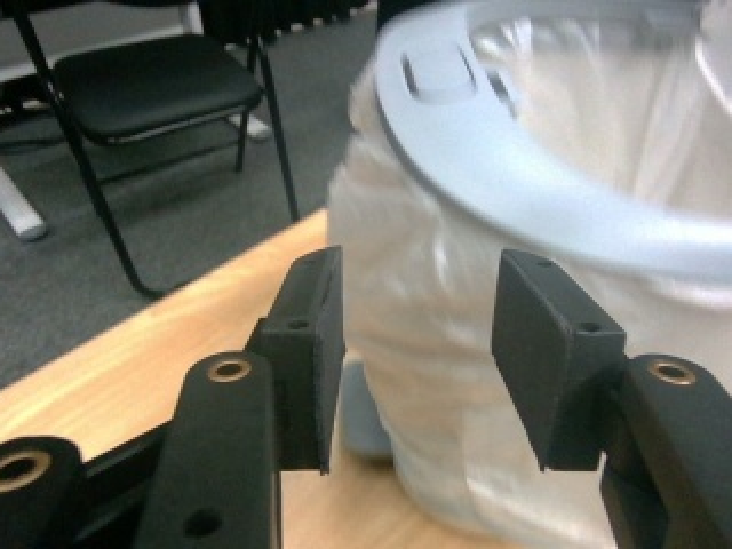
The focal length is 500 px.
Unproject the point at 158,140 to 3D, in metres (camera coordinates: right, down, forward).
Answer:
(-0.641, -0.415, 1.539)

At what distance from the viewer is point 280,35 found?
2.19 m

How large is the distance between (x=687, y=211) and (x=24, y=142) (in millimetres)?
1818

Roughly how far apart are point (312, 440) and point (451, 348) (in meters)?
0.09

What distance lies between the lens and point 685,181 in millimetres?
272

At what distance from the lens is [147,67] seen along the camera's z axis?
3.479 feet

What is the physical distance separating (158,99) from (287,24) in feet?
4.59

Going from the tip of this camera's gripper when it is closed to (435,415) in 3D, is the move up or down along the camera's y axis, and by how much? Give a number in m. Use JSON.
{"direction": "down", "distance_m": 0.049}

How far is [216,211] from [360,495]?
118.7 cm

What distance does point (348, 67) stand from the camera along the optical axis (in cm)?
202.1

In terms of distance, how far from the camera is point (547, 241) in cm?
12.2

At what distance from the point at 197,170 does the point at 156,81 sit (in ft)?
1.62

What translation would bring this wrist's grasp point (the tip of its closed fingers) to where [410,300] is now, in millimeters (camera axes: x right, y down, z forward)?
(2, 2, 42)

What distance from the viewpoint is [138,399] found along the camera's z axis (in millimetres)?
349

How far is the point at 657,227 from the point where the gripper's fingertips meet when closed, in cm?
6.2

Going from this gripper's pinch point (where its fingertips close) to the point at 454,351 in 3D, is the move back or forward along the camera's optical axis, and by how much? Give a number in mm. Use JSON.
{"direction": "forward", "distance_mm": 48}

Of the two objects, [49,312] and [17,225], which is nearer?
[49,312]

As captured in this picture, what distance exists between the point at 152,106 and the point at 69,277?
514mm

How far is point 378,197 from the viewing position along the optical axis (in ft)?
0.53

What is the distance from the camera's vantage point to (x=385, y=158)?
0.16 m

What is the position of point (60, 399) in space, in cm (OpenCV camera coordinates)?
(-21.3, 8.7, 34.6)

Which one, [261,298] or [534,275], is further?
[261,298]

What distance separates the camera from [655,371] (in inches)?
2.79

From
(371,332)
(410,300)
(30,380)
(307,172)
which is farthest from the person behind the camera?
(307,172)

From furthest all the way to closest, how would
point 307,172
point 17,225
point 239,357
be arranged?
point 307,172 → point 17,225 → point 239,357

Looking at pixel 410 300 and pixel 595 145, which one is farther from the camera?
pixel 595 145

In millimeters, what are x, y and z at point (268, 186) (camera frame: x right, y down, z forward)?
(-286, -260, 1466)
